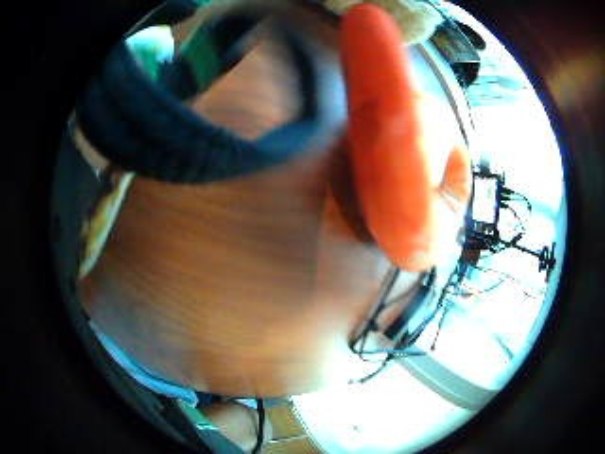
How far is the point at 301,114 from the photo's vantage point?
49 mm

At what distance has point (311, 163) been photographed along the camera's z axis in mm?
55

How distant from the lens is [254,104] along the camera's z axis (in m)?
0.04

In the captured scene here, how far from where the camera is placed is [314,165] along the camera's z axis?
55mm

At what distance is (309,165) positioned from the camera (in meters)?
0.06

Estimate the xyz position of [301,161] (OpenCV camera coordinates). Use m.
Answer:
(-0.002, -0.022, 0.054)

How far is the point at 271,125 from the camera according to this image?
4.5 cm

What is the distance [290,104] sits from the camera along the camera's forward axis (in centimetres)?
4.6

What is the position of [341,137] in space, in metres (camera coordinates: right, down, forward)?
(0.015, -0.036, 0.057)

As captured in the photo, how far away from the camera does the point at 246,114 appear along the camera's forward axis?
0.04m

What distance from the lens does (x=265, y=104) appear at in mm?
43
